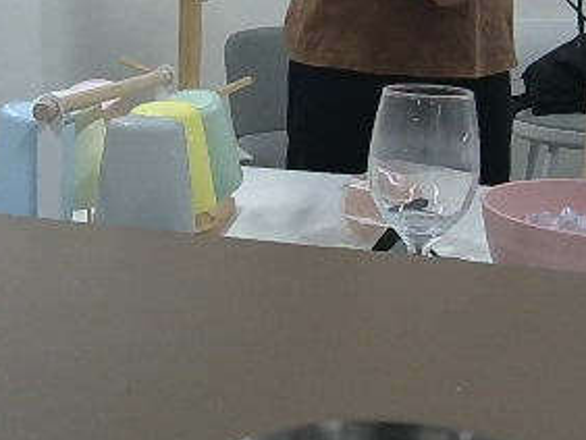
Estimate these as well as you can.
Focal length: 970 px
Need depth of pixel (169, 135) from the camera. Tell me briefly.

I'd estimate 70.0 cm.

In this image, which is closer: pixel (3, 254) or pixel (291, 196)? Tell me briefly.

Pixel (3, 254) is closest.

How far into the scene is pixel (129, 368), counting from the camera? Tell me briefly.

Estimated at 42.4 cm.

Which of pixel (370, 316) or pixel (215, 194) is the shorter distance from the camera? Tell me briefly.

Pixel (370, 316) is the nearer one.

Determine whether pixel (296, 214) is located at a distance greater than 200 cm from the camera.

no

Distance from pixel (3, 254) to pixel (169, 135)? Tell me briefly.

16.9 cm

